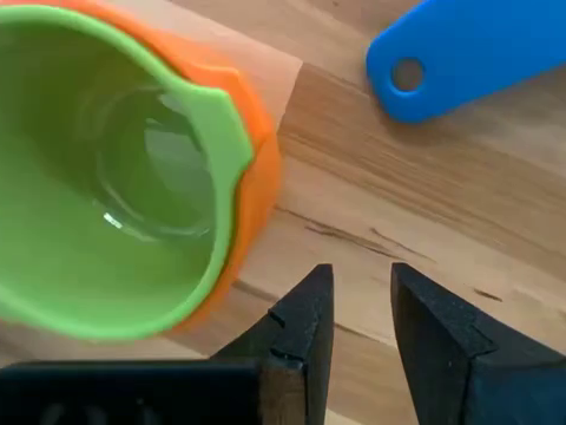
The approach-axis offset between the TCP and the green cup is 37 millimeters.
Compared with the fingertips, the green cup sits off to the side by 92 millimeters left.
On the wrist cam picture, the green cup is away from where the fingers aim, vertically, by 30 millimeters up.
